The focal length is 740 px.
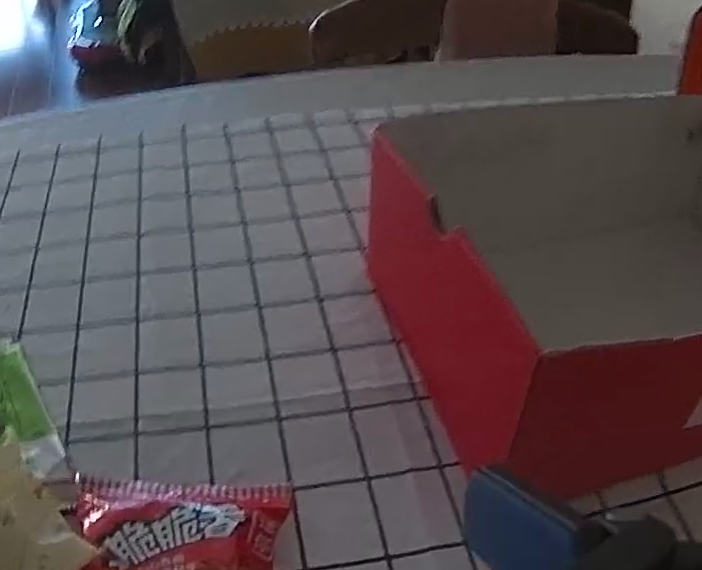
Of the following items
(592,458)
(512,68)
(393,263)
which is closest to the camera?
(592,458)

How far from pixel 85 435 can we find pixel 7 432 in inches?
1.76

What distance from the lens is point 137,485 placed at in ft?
1.13

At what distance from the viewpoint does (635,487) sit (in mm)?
363

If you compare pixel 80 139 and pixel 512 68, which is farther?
pixel 512 68

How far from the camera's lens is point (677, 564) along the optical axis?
80 mm

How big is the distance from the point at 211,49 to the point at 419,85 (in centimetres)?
149.2

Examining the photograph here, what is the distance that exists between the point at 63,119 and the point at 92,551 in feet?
1.73

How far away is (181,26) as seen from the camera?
2.00m

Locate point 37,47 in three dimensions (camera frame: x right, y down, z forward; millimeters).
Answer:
(-1405, -1107, 3071)

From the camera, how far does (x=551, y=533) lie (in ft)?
0.32

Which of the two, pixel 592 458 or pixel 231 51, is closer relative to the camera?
pixel 592 458

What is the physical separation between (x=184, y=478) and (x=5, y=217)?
310 millimetres

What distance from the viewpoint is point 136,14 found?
199.1cm

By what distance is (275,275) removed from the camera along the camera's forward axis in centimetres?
49.9

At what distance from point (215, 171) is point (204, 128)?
0.08 meters

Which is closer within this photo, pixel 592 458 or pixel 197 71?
pixel 592 458

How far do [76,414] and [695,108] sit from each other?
1.527 feet

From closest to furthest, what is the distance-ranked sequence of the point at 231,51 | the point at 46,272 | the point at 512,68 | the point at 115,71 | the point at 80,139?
the point at 46,272 < the point at 80,139 < the point at 512,68 < the point at 231,51 < the point at 115,71

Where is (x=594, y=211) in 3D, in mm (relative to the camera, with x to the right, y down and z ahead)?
(179, -53, 521)

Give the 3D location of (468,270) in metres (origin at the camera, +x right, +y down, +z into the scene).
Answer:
(0.053, -0.007, 0.332)

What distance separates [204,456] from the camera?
1.238 feet

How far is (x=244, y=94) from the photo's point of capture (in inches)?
28.36
